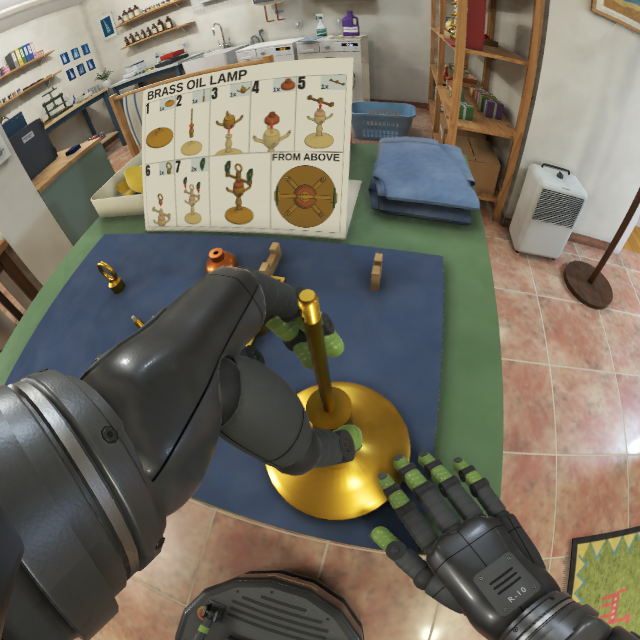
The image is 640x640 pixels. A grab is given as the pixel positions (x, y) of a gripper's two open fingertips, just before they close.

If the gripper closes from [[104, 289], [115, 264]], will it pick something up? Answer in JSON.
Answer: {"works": true}

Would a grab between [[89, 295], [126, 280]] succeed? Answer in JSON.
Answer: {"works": false, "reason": "misses"}

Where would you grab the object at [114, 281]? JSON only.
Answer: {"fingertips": [[105, 286], [112, 265]]}

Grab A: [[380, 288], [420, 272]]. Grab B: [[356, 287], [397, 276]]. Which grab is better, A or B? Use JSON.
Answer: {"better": "B", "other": "finger_hits_object"}

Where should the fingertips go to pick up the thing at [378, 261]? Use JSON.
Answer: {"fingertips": [[364, 275], [387, 278]]}

